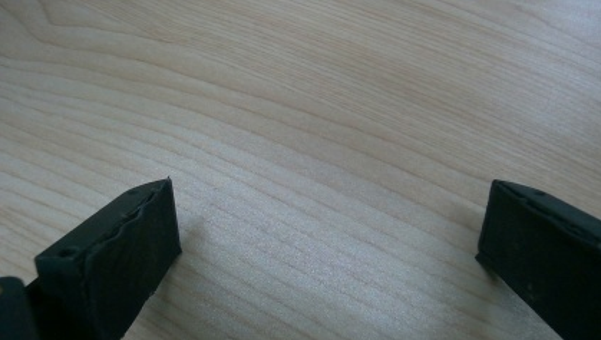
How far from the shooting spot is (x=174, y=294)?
0.090 m

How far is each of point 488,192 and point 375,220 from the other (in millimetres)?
40

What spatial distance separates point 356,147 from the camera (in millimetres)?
111

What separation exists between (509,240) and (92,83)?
15.3 centimetres

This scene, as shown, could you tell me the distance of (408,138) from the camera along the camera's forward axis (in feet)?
0.371

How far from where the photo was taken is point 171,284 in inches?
3.58

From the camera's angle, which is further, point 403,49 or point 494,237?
point 403,49

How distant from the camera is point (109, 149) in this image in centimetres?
11.1

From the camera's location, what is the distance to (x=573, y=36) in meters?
0.137

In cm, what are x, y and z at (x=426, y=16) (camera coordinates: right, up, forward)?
(5.8, 7.1, 14.3)

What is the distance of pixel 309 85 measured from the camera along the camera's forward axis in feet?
0.409

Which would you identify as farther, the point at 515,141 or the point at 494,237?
the point at 515,141

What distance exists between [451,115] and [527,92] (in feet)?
0.113

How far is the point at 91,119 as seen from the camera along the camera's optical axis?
0.386 feet

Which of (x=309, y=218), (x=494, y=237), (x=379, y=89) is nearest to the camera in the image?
(x=494, y=237)

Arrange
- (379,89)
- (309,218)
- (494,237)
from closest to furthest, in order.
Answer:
(494,237), (309,218), (379,89)

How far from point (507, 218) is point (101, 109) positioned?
0.139 m

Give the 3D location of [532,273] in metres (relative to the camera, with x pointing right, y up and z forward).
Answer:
(0.051, -0.023, 0.068)

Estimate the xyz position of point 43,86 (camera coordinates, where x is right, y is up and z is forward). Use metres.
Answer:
(-0.104, 0.034, 0.125)

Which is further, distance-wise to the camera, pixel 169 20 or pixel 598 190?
pixel 169 20

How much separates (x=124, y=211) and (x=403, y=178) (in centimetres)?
8.3

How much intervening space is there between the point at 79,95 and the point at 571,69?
20.0 cm

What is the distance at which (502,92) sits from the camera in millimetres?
122
